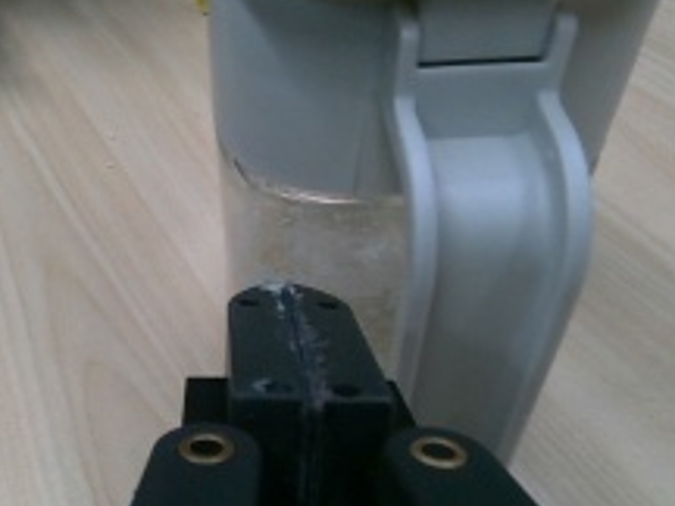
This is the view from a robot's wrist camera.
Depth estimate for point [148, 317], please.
183 mm

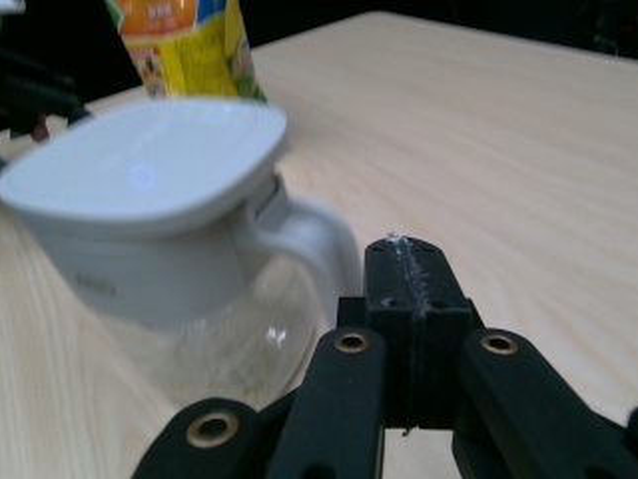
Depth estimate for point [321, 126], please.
400 mm

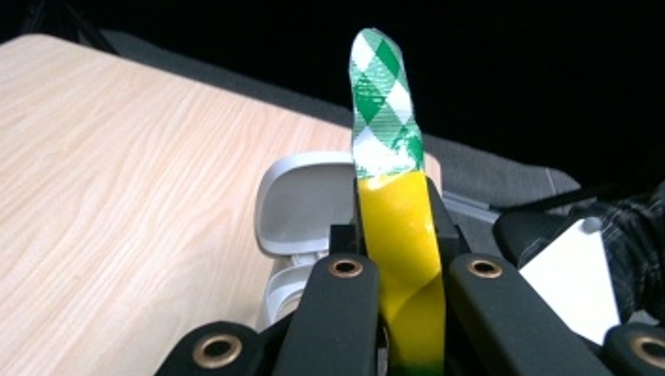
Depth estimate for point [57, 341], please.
304 mm

